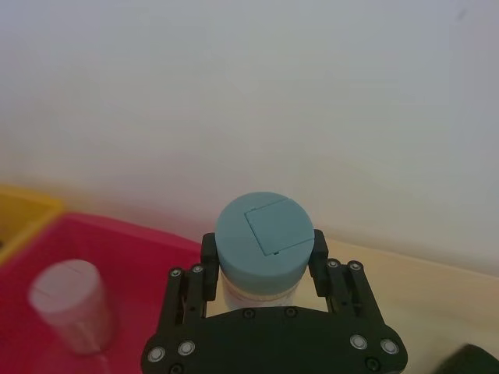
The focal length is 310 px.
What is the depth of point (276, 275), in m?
0.14
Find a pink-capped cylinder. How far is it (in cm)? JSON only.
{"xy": [66, 296], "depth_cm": 23.9}
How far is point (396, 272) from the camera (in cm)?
29.9
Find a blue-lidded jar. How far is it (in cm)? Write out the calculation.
Position in the image: (263, 233)
Edges: (218, 252), (312, 245)
Span in the image = √((312 − 218)² + (252 − 245)²) = 94 px
Real span ≈ 4.6 cm
Depth = focal length × real span ÷ span in the image = 310 × 4.6 ÷ 94 = 15.2 cm
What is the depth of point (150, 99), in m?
0.29
